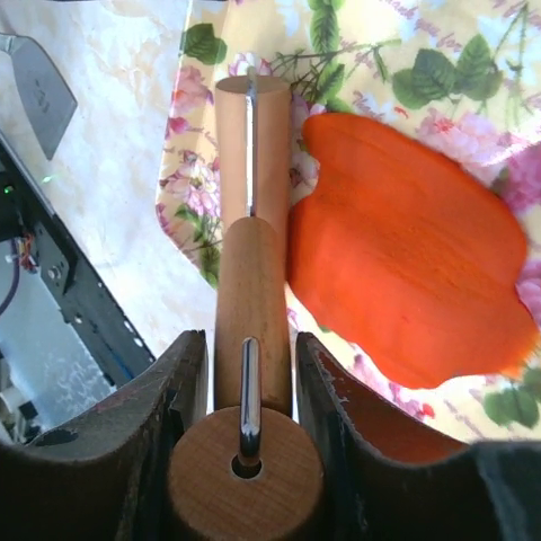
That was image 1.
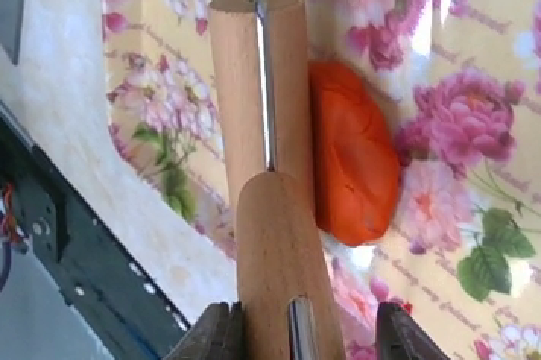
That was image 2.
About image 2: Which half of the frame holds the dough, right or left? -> right
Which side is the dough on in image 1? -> right
